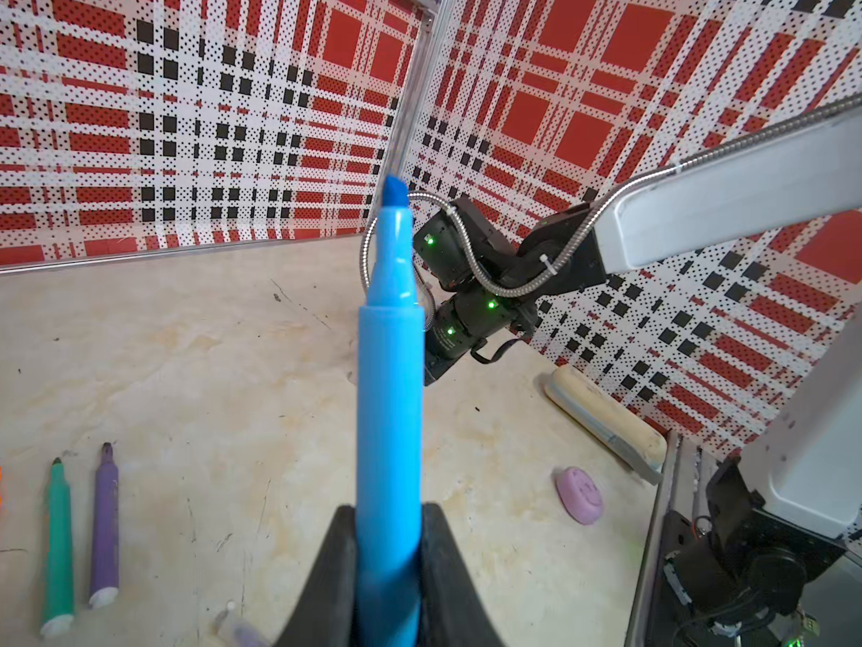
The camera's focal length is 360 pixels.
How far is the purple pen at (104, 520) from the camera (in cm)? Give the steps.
True span ≈ 11.8 cm
Opposite edges: (104, 443), (104, 605)
Span in pixels = 605 - 443 = 162 px
Depth = focal length * true span / span in pixels = 360 * 11.8 / 162 = 26.2 cm
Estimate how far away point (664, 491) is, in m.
0.496
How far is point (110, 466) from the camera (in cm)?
29.5
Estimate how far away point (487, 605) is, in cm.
31.4
